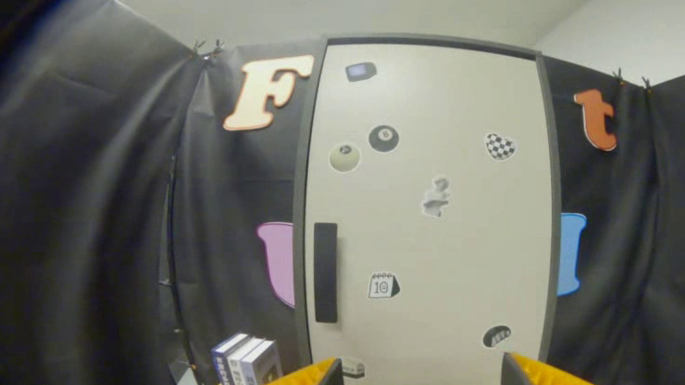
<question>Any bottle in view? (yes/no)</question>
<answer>No.</answer>
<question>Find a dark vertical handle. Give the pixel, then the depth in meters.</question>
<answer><325, 272>, 0.378 m</answer>
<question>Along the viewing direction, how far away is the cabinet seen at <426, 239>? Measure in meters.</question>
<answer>0.383 m.</answer>
